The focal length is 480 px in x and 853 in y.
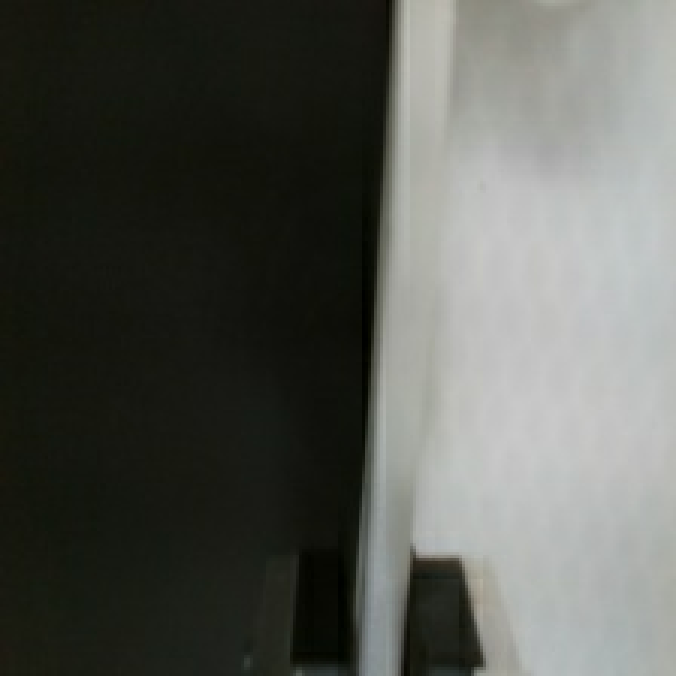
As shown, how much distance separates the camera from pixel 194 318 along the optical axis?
10.0 centimetres

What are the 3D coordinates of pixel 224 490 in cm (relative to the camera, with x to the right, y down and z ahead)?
(-2.6, 2.0, 10.6)

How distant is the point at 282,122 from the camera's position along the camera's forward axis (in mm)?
93

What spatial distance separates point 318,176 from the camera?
9.4 cm

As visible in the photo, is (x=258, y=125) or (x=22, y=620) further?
(x=22, y=620)

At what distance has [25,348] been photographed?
0.103 m

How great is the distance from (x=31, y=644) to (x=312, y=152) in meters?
0.096

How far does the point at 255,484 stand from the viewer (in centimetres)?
10.5

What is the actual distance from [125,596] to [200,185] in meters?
0.058

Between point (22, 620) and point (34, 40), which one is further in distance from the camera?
point (22, 620)

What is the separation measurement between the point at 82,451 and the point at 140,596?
2.3 cm

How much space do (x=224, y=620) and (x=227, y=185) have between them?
56 mm

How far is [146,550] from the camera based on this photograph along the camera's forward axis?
0.358ft

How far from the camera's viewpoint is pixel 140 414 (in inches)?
4.10

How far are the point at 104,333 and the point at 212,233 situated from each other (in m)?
0.027

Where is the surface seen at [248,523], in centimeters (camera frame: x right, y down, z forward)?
(-2.1, 2.4, 10.7)

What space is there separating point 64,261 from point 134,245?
0.015 meters

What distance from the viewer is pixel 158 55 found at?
0.093 meters

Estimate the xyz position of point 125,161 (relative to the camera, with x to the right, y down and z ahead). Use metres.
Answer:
(-0.044, -0.019, 0.096)

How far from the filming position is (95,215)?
0.098m
